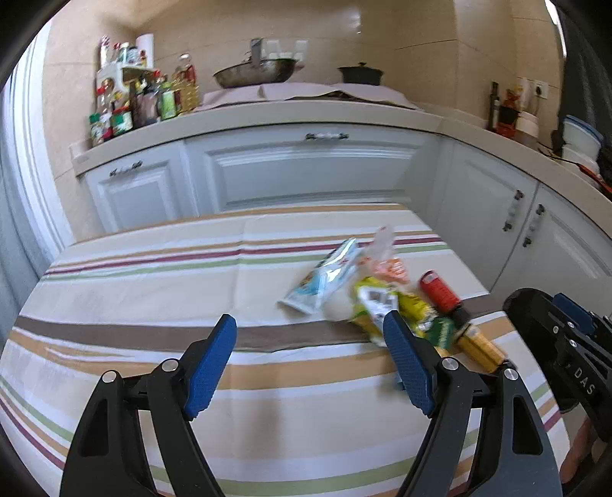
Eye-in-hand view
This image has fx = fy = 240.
For pixel (409, 106) and pixel (226, 399), how much farther from the camera is the first? The depth of pixel (409, 106) exceeds that of pixel (226, 399) by 444mm.
the depth at pixel (278, 236)? The range from the camera to pixel (278, 236) is 326mm.
More than 300mm between the camera and pixel (469, 103)? Write 1 for yes and 0 for no. 1
Guess how far pixel (427, 118) is from the lens. The camera depth at pixel (427, 118) is 577mm.
distance camera pixel (249, 353) The estimated depth of pixel (249, 353) from the camera is 182mm.
Pixel (477, 207) — depth? From the lens, pixel (477, 207) is about 557mm away.
Measure how far pixel (477, 207) and pixel (226, 399) are from each other. Going straight from pixel (477, 207) to pixel (226, 399) covers 745mm.
